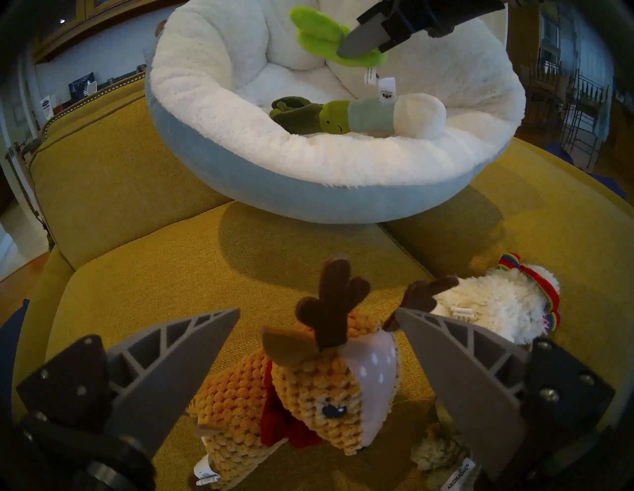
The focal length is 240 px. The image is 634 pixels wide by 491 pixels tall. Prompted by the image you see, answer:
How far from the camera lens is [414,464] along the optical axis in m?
0.143

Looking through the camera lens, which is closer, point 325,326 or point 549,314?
point 325,326

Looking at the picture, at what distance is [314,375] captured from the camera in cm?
10.1

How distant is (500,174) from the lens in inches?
16.57

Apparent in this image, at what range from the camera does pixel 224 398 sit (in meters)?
0.131

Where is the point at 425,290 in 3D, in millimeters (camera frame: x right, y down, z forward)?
(53, 22, 116)

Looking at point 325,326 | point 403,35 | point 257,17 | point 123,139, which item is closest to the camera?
point 325,326

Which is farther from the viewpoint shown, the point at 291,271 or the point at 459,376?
the point at 291,271

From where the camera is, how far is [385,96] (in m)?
0.250

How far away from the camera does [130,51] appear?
3.837 ft

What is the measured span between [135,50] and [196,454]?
6.760 feet

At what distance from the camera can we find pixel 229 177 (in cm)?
22.5

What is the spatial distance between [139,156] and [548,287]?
63.6 centimetres

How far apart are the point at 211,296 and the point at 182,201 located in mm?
270

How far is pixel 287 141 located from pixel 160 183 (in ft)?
1.143

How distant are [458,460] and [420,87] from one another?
416mm

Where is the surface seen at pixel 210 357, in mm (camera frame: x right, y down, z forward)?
(-41, 43, 88)

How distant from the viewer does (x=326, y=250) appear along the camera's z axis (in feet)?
1.036

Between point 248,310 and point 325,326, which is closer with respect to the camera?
point 325,326

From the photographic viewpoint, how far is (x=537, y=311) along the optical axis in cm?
20.3

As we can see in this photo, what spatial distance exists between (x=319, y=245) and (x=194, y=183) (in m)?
0.301

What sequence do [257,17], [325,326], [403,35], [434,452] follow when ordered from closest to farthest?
[325,326] → [434,452] → [403,35] → [257,17]

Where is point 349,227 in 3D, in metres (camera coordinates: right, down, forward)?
(0.048, -0.027, 0.348)
